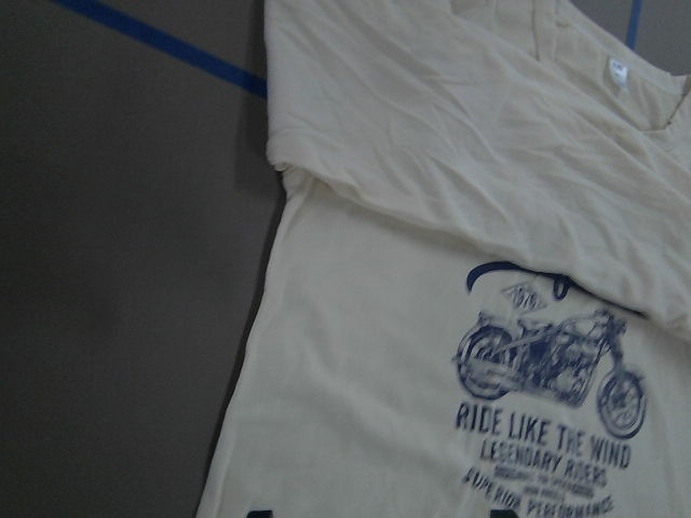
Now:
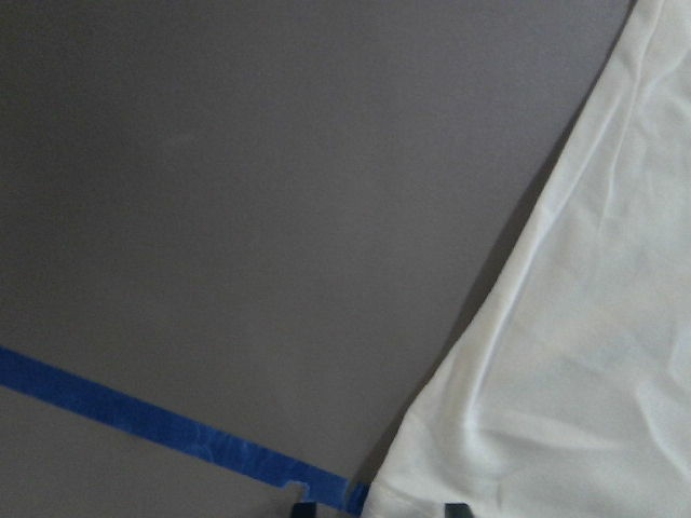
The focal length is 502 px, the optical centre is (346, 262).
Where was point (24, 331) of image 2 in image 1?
out of view
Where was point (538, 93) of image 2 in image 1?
out of view
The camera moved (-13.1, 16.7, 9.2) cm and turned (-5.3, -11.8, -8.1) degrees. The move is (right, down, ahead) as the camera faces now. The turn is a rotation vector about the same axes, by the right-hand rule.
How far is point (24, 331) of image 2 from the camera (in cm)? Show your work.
Match in image 1: out of view, so can't triangulate
Depth by eye ~ 13.8 cm
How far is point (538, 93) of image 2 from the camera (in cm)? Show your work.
Match in image 1: out of view, so can't triangulate
Depth by eye ~ 16.5 cm
